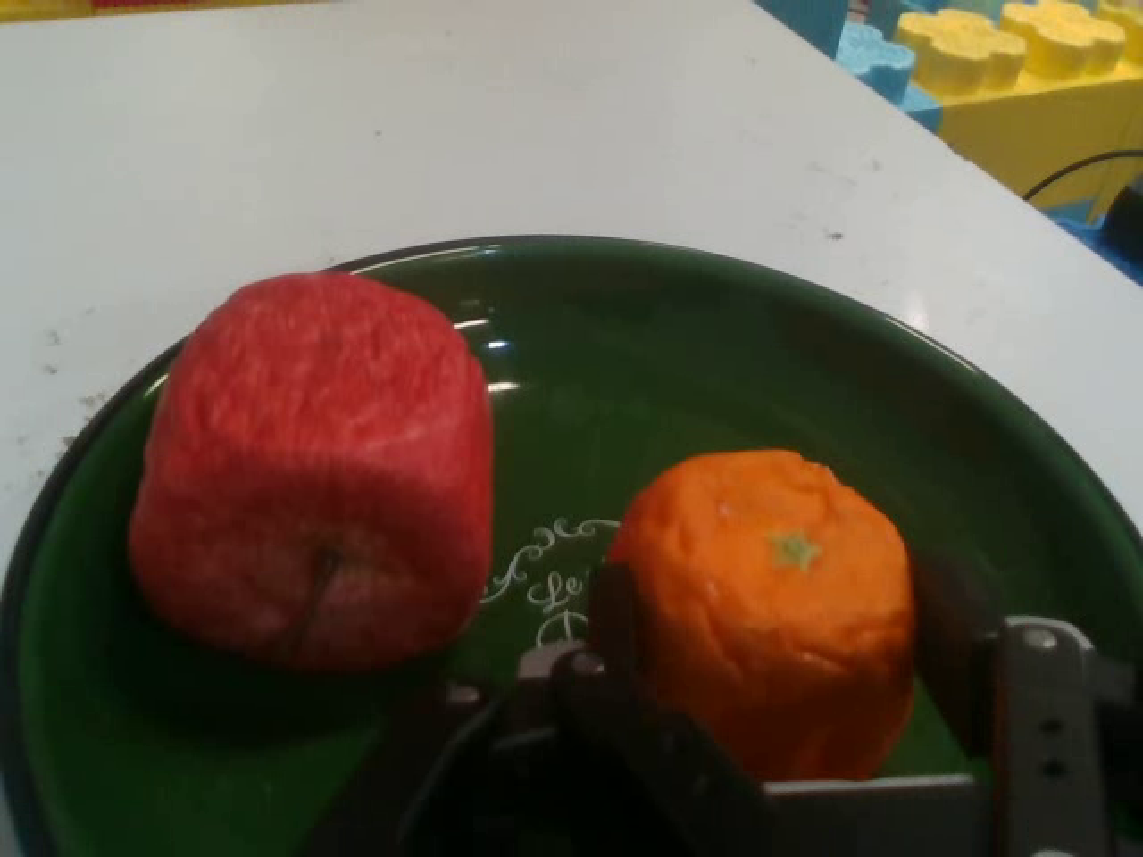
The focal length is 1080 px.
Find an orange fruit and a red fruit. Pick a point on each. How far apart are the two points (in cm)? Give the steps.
Orange fruit: pixel (772, 572), depth ≈ 16.8 cm
Red fruit: pixel (311, 522), depth ≈ 18.3 cm
Difference in the image plane ≈ 7.5 cm
Depth difference = 18.3 - 16.8 = 1.5 cm
Total distance = √(difference in the image plane² + depth difference²) = √(7.5² + 1.5²) = 7.6 cm
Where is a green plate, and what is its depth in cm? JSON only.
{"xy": [636, 357], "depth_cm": 28.9}
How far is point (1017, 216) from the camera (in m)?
0.395
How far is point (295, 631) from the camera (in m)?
0.200
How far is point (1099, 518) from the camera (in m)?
0.235
